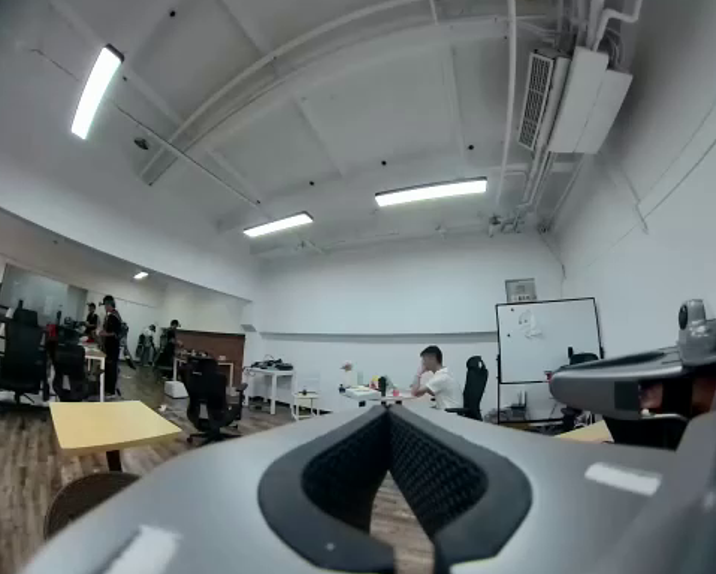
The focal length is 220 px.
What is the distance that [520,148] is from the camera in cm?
192.8

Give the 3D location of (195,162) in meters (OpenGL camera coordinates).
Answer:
(-1.793, 1.347, -2.041)

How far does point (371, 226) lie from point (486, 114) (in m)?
2.442

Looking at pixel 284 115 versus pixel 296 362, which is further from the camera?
pixel 296 362

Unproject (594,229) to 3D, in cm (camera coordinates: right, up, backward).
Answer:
(267.9, 71.0, -173.6)

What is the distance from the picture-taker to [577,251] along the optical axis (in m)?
2.157

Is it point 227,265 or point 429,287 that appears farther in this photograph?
point 227,265

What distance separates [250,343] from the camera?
15.374 feet

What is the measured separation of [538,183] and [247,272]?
5.286 m

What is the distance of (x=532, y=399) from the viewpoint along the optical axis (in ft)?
7.676

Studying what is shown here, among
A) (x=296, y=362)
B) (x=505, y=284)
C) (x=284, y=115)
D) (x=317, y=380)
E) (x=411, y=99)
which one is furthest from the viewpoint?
(x=296, y=362)

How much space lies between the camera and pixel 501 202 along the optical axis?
8.947 feet

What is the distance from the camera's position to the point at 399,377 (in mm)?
3327

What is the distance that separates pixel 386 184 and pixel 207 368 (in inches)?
117.35

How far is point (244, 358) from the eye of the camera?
4.650m

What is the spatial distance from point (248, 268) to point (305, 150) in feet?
9.906

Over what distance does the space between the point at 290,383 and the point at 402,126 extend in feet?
14.733

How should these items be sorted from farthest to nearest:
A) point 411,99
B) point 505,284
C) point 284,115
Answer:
point 505,284
point 284,115
point 411,99

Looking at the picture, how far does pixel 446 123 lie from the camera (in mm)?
1963

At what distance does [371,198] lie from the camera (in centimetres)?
318.5

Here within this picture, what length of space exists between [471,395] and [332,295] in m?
2.835

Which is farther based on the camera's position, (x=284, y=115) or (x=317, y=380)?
(x=317, y=380)

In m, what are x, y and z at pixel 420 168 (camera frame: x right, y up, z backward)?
(0.755, 1.505, -2.573)
